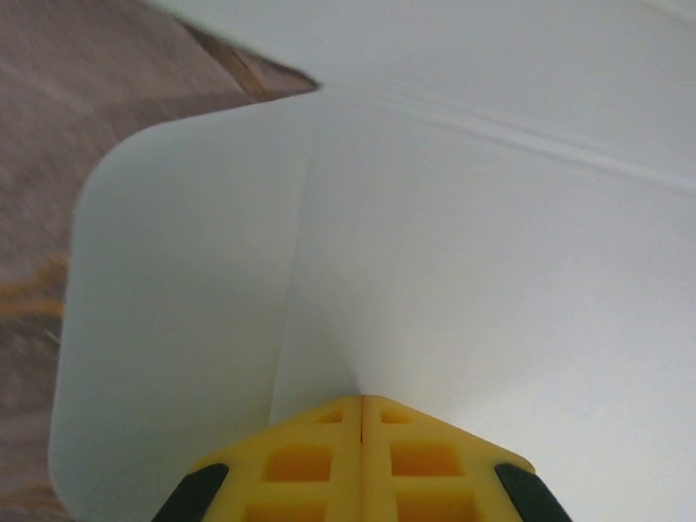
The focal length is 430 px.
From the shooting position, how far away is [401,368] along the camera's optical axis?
9.6cm

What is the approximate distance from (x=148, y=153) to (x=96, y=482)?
6.4 cm

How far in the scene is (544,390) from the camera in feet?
0.350

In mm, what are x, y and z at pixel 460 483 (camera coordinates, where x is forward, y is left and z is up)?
(58, -15, -31)

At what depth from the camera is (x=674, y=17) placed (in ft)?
0.351

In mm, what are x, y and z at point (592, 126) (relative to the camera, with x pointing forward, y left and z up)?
(104, -59, 33)

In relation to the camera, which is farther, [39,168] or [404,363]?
[404,363]

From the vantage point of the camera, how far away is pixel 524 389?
0.105 meters

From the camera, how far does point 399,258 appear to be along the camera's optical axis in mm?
94

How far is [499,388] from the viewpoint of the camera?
103 millimetres

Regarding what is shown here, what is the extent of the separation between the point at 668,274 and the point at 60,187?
0.480ft

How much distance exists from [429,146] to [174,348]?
67 millimetres

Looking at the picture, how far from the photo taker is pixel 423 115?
3.59 inches

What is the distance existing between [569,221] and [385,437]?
7.1 centimetres

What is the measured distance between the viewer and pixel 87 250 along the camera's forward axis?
77mm

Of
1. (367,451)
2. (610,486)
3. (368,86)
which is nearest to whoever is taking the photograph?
(367,451)

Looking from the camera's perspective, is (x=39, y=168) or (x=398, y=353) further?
(x=398, y=353)
